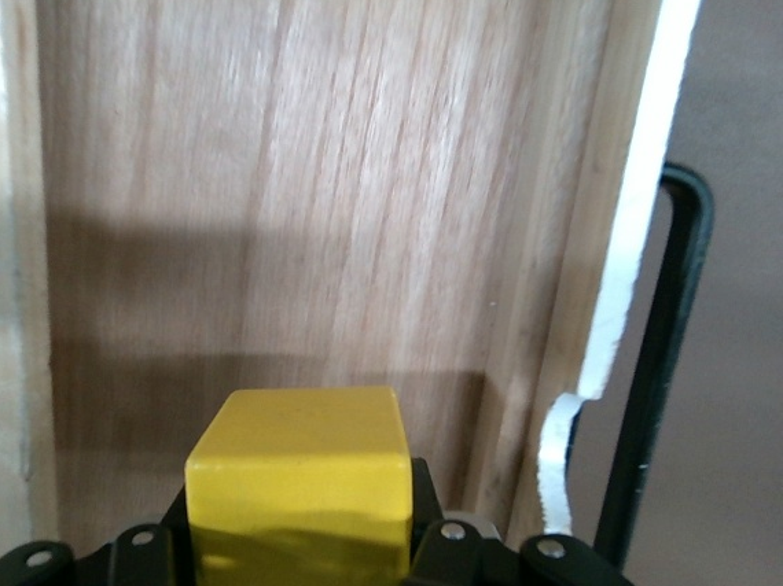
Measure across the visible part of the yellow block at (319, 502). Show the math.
Actual size ≈ 4.9 cm
Endpoints: (187, 502), (412, 502)
Size in the image = 412 - 187 = 225 px
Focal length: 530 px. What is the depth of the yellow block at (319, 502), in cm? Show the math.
Distance from the camera = focal length × actual size / size in the image = 530 × 4.9 / 225 = 11.5 cm
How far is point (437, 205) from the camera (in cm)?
20.4
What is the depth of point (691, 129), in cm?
29.0
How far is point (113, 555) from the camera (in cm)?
10.8
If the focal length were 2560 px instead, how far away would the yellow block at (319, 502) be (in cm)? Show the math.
Distance from the camera = focal length × actual size / size in the image = 2560 × 4.9 / 225 = 55.8 cm
